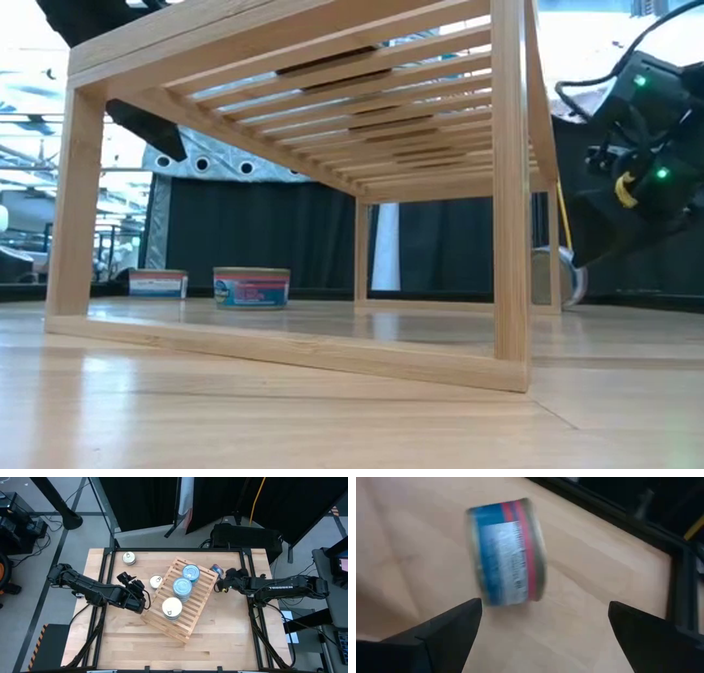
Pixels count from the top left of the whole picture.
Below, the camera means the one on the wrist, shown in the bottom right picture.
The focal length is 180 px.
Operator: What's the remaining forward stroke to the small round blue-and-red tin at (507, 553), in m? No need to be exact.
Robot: 0.01
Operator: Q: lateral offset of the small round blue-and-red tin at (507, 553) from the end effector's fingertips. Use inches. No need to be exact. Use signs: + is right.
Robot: -1
